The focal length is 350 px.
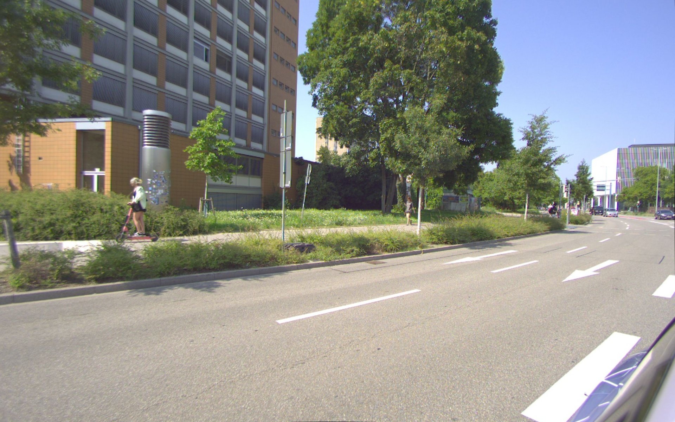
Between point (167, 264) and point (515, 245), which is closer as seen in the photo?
point (167, 264)

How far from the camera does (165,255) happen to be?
702 centimetres

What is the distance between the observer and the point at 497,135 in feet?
78.9

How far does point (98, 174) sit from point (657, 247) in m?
26.9

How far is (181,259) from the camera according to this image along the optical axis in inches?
292

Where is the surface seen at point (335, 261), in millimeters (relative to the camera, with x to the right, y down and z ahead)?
(56, 1355, 9075)

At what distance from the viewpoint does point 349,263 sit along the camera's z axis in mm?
9118

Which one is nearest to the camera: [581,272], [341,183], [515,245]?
[581,272]

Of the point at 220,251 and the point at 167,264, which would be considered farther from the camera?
the point at 220,251

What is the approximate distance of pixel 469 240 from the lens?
14.1 m

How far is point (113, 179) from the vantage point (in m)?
17.9

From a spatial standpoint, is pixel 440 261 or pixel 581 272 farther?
pixel 440 261

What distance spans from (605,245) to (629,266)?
595 cm

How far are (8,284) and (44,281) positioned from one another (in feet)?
1.41

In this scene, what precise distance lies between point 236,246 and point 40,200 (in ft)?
24.1

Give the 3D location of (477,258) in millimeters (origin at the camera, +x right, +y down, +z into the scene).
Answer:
(4213, 1452, 10187)

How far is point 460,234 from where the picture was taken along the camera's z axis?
45.4ft

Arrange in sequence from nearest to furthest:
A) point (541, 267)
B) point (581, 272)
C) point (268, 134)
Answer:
point (581, 272) → point (541, 267) → point (268, 134)

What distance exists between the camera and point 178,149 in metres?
21.3

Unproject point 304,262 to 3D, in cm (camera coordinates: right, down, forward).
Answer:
(-68, 130, 844)

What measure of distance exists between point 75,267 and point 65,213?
559 cm

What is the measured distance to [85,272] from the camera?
6.07 m

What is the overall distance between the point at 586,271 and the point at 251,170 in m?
23.3
